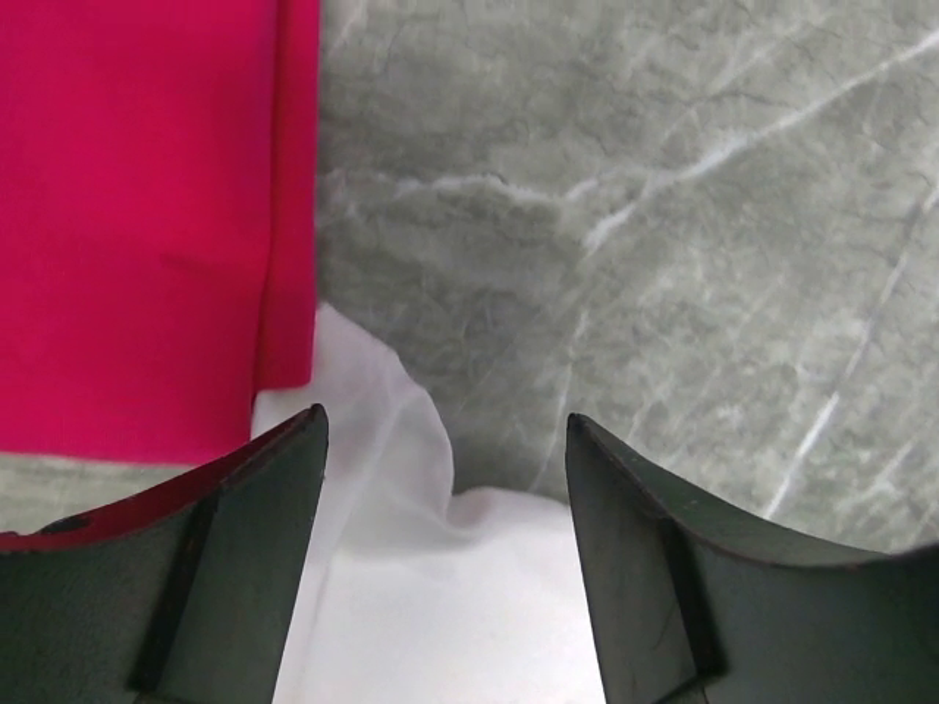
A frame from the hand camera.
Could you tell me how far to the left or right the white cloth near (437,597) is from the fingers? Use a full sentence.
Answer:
Relative to the jaws, the side-to-side position of the white cloth is 0.5 cm to the left.
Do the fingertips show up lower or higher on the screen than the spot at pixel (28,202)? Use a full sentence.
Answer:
In the shot, the fingertips appear lower than the spot at pixel (28,202).
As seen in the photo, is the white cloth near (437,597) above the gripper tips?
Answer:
No.
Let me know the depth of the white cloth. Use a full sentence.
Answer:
From where the picture was taken, the white cloth is about 22.2 cm away.
